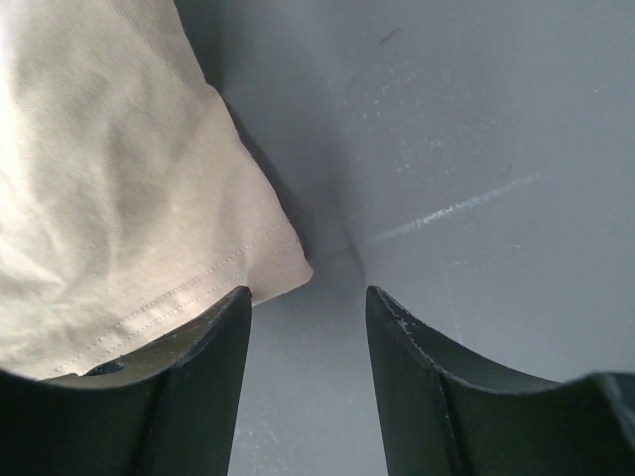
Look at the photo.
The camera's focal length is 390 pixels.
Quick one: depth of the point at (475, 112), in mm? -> Approximately 137 mm.
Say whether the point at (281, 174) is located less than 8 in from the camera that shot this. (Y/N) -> Y
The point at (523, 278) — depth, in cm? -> Its depth is about 15.8 cm.
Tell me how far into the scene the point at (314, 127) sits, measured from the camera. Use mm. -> 139 mm or so.
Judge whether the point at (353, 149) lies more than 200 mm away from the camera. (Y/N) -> N
